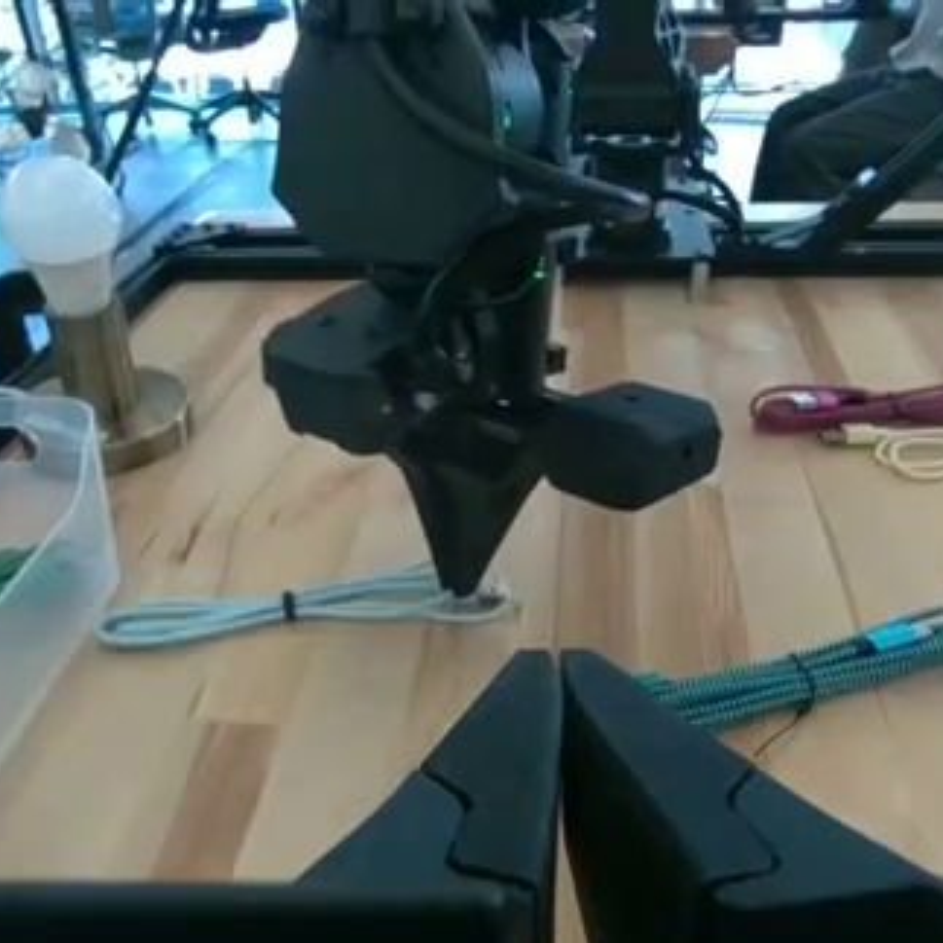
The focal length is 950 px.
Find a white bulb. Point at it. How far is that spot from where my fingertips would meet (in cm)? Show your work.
Where the fingertips would meet: at (561, 700), depth ≈ 11.0 cm
White bulb: at (62, 208), depth ≈ 46.0 cm
Forward = object depth − fingertip depth = 46.0 − 11.0 = 35.0 cm
Right of the fingertips ≈ -21.1 cm
Down from the fingertips ≈ -17.9 cm
Straight-line distance = √(forward² + right² + down²) = √(35.0² + (-21.1)² + (-17.9)²) = 44.6 cm
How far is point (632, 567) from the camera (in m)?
0.424
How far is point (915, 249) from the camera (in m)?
0.693
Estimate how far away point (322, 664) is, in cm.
38.1
